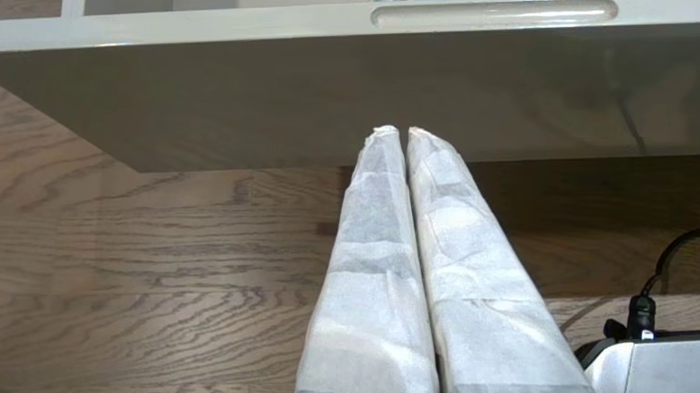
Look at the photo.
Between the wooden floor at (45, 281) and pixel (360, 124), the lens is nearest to pixel (360, 124).
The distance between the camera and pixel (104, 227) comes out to 35.5 in.
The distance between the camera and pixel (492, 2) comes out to 11.4 in.
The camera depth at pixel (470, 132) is 16.4 in.
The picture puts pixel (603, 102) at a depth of 14.7 in.
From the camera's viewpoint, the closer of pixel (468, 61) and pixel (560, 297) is pixel (468, 61).
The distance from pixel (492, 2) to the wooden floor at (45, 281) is 32.6 in.
